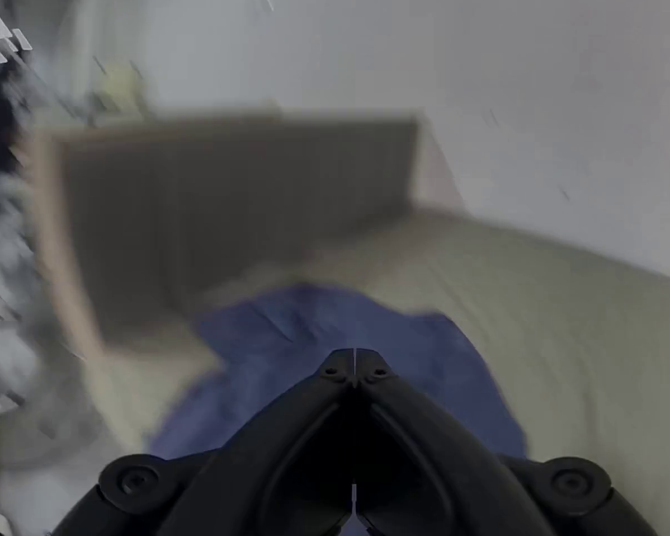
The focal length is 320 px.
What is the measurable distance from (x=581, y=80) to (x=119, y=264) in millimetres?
1314

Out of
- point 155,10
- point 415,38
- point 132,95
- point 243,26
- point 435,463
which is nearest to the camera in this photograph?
point 435,463

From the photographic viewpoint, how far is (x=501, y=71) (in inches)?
33.42

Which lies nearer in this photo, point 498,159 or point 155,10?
point 498,159

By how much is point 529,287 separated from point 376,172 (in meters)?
0.551

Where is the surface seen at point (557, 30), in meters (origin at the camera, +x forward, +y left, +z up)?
(0.659, -0.735, 0.753)

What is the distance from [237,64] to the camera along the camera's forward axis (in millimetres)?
1640

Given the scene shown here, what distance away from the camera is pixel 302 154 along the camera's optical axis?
666mm

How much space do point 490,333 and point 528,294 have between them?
198mm

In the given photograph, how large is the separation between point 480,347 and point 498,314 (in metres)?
0.116

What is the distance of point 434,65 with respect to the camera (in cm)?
98.6

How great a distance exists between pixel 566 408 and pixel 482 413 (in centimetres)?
14.7

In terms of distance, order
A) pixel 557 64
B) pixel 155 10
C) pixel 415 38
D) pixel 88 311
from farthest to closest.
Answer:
pixel 155 10
pixel 415 38
pixel 557 64
pixel 88 311

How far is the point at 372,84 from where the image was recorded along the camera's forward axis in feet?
3.856

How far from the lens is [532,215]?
3.249ft

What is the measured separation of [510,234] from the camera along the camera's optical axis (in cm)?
96.9

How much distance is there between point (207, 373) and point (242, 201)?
324 mm

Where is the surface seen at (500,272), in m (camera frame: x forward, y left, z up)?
(0.740, -0.418, -0.023)

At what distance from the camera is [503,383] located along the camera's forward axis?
441 mm

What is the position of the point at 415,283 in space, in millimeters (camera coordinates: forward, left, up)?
(696, -178, -38)

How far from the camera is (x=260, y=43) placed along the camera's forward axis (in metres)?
1.466

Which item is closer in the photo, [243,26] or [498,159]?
[498,159]

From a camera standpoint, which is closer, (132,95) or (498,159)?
(498,159)
